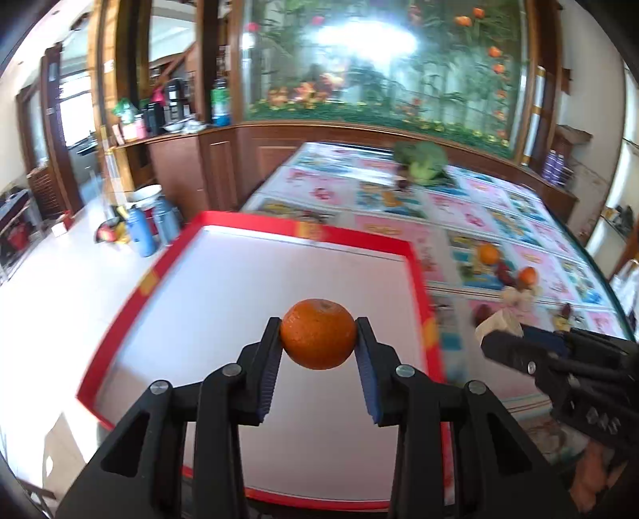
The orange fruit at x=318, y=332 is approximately 3.1 centimetres in width.
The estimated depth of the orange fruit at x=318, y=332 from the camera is 9.2 centimetres.
